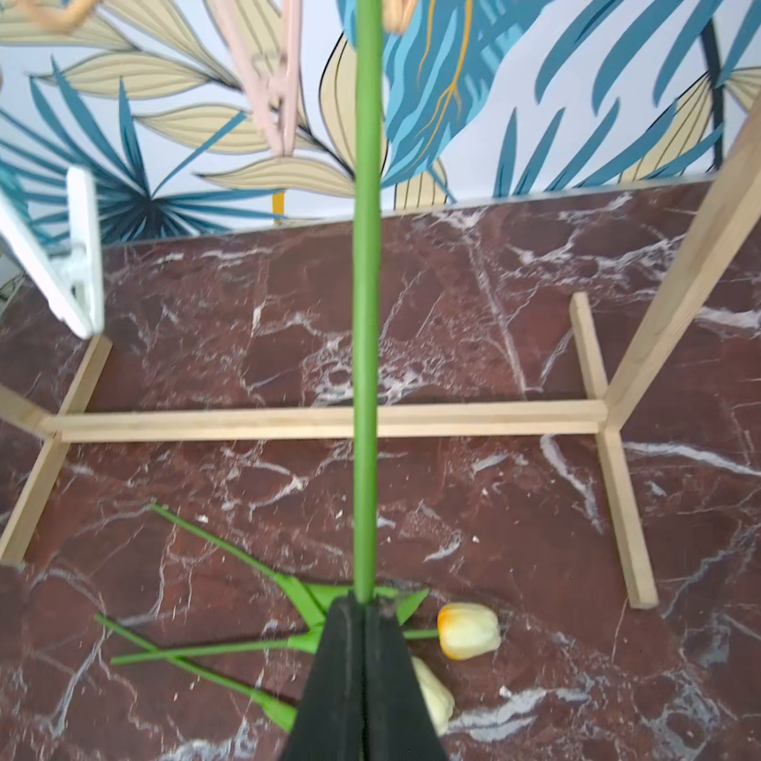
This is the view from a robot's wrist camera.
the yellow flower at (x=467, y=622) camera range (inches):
12.1
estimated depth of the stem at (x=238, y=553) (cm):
40.5
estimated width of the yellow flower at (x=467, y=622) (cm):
4.3
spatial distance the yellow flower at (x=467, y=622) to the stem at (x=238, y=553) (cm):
21.4
